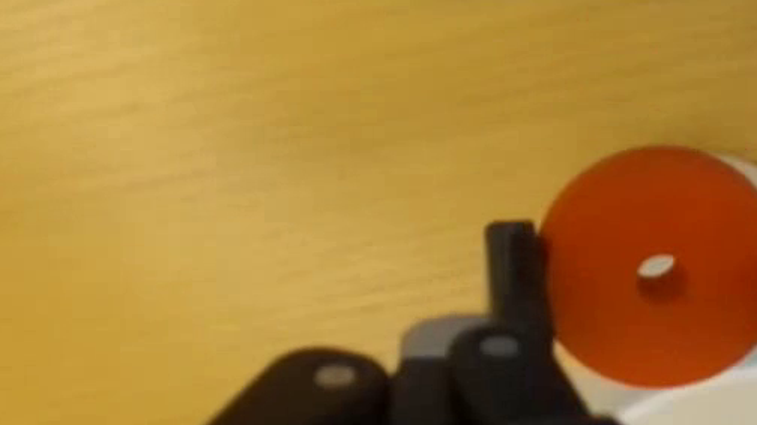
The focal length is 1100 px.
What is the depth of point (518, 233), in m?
0.160
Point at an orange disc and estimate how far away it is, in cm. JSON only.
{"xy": [660, 223], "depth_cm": 15.7}
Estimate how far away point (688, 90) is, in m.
0.285
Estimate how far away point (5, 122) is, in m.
0.295
